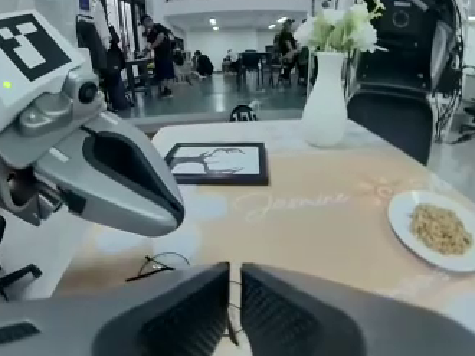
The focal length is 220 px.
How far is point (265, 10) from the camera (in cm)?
418.1
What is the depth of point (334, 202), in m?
0.295
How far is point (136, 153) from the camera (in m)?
0.167
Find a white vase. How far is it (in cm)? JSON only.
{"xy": [324, 120], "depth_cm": 44.3}
